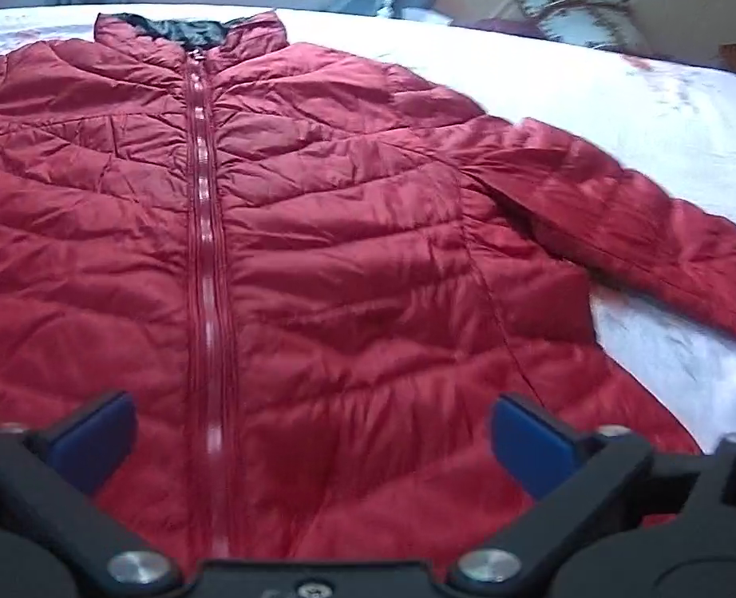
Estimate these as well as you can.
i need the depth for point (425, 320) roughly 304 mm
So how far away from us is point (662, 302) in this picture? roughly 377 mm
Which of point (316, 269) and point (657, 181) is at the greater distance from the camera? point (657, 181)
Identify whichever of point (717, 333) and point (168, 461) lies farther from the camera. point (717, 333)
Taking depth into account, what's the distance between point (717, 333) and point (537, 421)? roughly 320 mm
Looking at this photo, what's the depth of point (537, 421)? roughly 128 mm
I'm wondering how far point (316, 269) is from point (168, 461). roughly 129 mm
